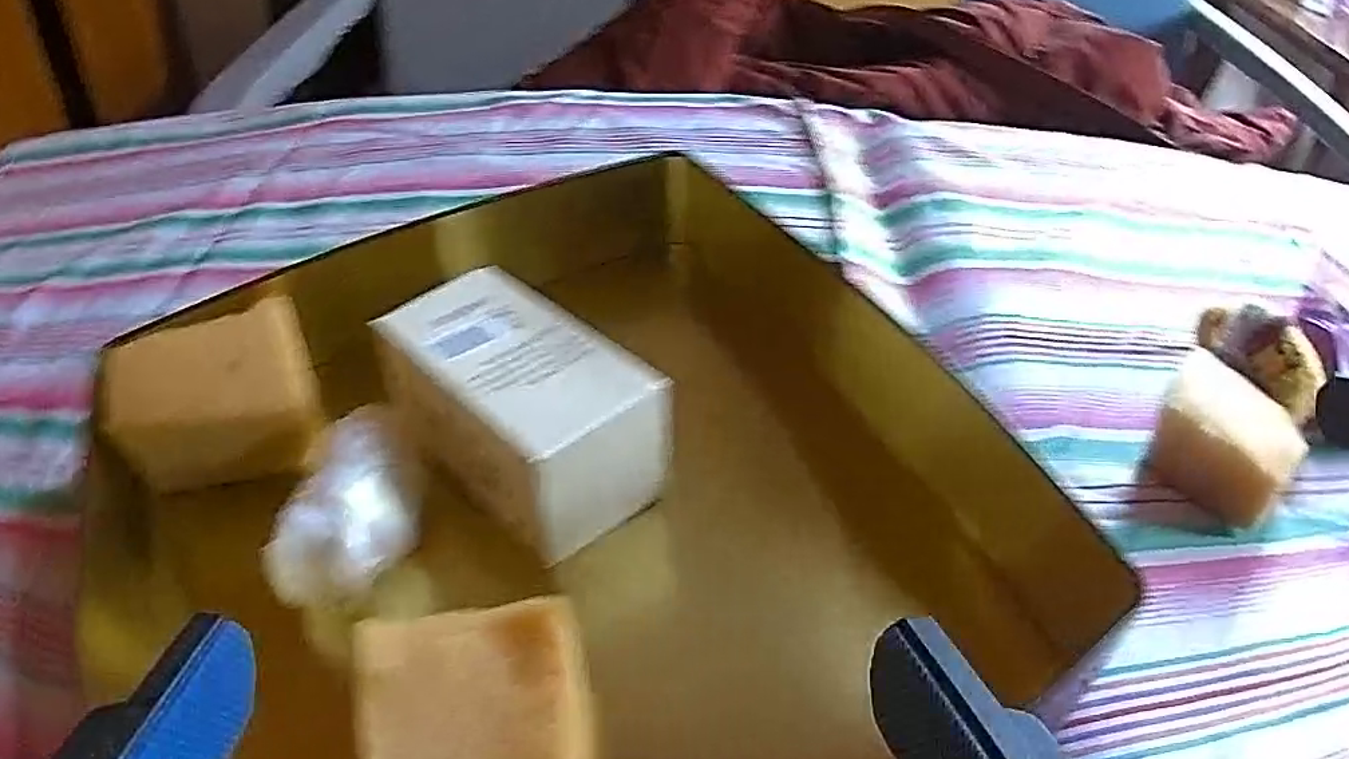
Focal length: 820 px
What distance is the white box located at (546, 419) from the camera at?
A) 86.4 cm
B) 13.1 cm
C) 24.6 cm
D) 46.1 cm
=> C
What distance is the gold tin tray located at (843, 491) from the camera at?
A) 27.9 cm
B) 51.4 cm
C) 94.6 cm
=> A
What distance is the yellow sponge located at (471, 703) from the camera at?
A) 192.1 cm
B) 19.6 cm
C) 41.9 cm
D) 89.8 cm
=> B
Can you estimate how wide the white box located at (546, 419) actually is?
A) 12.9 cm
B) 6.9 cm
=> B
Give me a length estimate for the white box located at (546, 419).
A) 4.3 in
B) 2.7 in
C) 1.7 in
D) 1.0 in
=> A
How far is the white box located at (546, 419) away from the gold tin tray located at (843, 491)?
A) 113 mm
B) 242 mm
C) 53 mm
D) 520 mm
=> A
